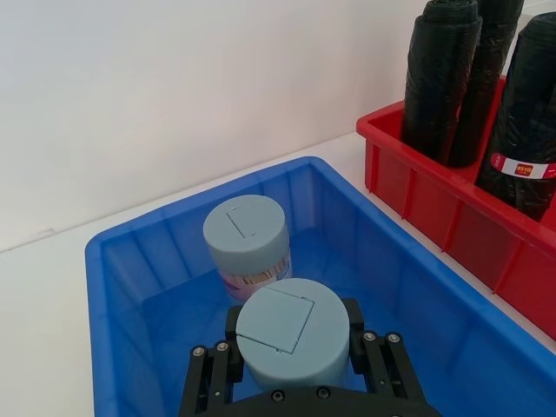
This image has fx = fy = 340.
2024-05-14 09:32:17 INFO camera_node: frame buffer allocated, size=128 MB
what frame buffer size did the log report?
The log reported a frame buffer size of 128 MB.
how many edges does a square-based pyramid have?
A square-based pyramid has 8 edges.
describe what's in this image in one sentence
A black gripper holds a container with a round pale blue lid over a blue plastic bin with a similar container in it, next to a red bin holding black plastic-wrapped rolls.
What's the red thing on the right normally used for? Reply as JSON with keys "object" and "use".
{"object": "red plastic bin", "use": "storing and sorting items"}
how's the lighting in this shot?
Bright and fairly even
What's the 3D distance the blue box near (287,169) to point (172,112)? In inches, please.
roughly 5.5in
